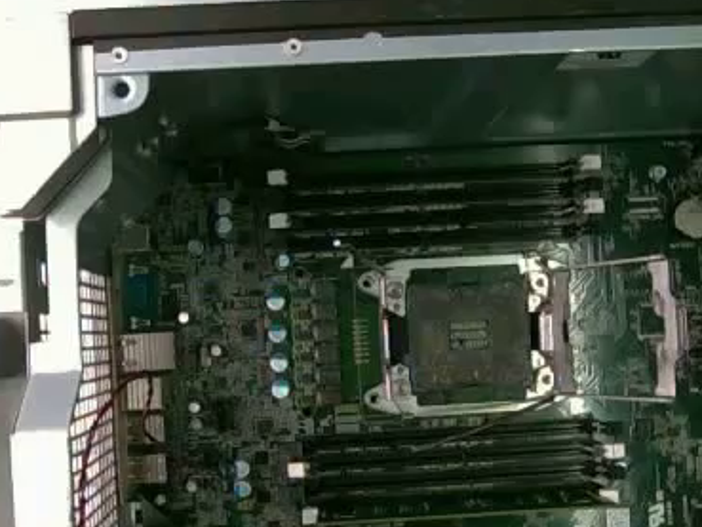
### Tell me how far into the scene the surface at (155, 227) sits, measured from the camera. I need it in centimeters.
36.1 cm.

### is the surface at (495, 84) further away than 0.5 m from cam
Nope.

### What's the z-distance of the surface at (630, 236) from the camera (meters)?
0.379 m.

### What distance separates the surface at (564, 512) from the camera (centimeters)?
36.3 cm.

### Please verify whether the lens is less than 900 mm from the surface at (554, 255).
Yep.

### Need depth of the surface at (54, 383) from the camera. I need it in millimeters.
215 mm.

